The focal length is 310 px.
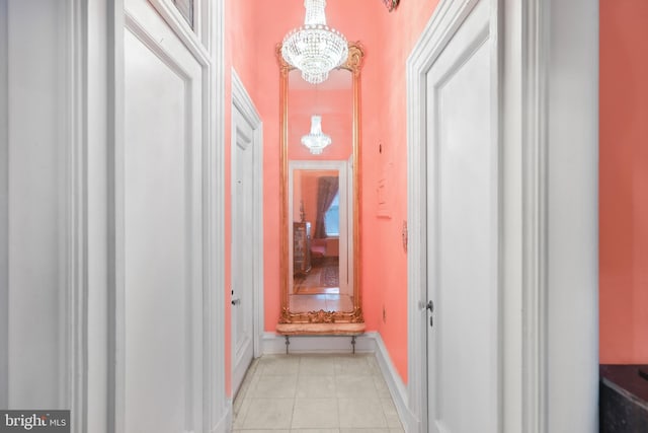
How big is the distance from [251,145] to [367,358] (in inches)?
85.3

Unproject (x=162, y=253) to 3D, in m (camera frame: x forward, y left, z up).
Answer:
(1.18, 0.61, -0.14)

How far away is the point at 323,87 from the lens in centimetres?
297

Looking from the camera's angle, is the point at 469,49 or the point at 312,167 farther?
the point at 312,167

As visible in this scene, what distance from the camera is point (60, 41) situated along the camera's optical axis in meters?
0.62

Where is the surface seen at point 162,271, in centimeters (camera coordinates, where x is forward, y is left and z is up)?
(118, 61, -21)

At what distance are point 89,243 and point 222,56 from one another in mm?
1412

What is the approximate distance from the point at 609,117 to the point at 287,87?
2651 mm

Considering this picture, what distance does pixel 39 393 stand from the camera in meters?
0.62

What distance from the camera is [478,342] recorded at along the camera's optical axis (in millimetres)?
1165

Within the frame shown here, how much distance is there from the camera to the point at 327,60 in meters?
2.33

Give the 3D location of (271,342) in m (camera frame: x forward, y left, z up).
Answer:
(2.92, 0.49, -1.17)

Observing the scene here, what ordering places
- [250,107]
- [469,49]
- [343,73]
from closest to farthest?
[469,49]
[250,107]
[343,73]

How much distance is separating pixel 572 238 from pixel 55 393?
1.10 metres

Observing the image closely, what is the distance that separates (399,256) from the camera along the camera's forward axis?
84.1 inches

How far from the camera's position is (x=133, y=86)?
38.9 inches

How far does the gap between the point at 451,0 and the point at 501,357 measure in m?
1.26

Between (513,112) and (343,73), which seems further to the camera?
(343,73)

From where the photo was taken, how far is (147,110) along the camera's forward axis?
1083 millimetres

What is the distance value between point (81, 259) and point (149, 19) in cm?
84

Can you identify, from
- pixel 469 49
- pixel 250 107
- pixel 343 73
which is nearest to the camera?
pixel 469 49

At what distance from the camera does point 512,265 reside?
0.73m
